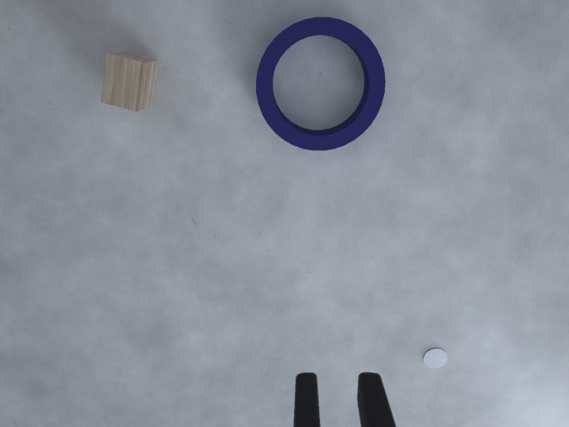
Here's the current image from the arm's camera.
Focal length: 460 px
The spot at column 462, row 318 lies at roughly 0.459 m from the camera.
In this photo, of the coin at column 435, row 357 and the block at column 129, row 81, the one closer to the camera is the block.
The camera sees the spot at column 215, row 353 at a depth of 0.476 m.
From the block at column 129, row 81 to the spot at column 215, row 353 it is 0.284 m.
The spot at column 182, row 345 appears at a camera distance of 0.473 m.
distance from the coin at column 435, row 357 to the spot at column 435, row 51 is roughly 0.302 m
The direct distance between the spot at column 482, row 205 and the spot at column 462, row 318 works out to 0.120 m.
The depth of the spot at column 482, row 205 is 0.416 m.
